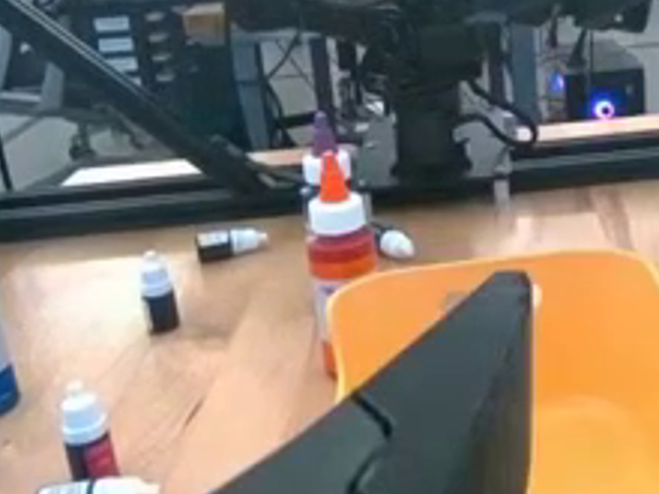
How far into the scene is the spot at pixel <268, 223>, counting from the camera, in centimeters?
76.1 centimeters.
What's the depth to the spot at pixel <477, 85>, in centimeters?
That's 74.6 centimeters.
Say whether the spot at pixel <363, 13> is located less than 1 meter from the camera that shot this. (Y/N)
Y.
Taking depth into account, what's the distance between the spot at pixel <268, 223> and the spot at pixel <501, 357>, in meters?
That's roughly 0.683 meters.
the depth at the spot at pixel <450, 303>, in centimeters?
40.9 centimeters from the camera.
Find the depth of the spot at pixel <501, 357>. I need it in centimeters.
The spot at pixel <501, 357> sits about 8.1 centimeters away.
